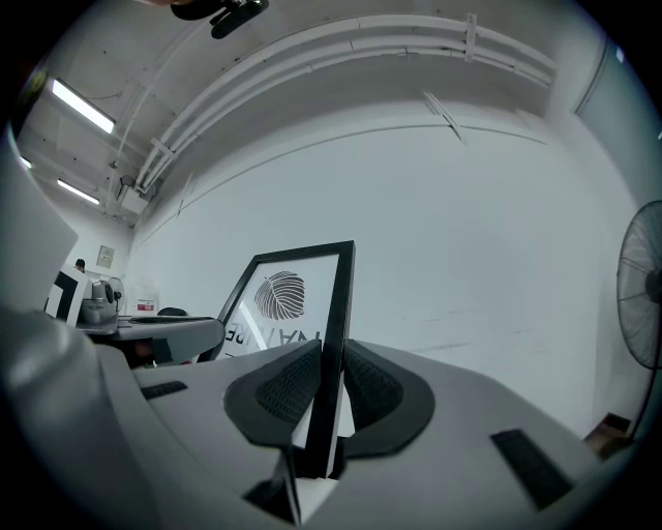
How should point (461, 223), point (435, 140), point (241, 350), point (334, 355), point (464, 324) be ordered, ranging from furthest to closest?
point (435, 140), point (461, 223), point (464, 324), point (241, 350), point (334, 355)

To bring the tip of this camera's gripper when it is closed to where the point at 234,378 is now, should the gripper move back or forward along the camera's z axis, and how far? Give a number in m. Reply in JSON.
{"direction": "back", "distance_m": 0.053}

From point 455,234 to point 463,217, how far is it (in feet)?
0.29

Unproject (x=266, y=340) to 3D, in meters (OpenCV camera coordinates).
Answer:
(-0.061, 0.072, 0.131)

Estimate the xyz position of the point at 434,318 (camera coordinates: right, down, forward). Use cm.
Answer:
(34.4, 18.5, 44.8)

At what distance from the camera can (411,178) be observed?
1.930 ft

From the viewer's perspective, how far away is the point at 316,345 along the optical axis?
99 millimetres

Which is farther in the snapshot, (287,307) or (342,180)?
(342,180)

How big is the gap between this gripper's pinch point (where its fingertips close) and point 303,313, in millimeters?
36

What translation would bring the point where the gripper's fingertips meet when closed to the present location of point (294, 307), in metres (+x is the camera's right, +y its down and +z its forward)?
(-0.028, -0.011, 0.035)

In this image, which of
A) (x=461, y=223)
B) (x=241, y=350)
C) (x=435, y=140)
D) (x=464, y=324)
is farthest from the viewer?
(x=435, y=140)

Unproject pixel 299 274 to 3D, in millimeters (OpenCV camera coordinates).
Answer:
(-34, 12, 159)

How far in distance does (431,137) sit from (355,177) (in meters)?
0.50

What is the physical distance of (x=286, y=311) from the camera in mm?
142

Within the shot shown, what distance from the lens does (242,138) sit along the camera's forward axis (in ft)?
3.96

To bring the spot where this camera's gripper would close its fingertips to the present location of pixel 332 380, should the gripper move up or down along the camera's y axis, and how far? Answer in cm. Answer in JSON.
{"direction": "down", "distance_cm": 3.2}

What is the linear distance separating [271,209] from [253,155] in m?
0.67

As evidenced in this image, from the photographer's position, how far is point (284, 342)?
0.13 metres

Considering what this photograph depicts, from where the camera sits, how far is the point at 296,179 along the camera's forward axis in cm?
77.9

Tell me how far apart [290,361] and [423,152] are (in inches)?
36.21

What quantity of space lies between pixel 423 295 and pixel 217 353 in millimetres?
556

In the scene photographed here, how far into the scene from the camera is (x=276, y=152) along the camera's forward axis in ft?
3.01

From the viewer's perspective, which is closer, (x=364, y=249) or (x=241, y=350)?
(x=241, y=350)

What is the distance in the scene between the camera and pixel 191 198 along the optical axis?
4.012 ft

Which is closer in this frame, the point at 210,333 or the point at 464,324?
the point at 210,333

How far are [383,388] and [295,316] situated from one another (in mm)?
96

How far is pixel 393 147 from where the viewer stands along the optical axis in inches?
25.78
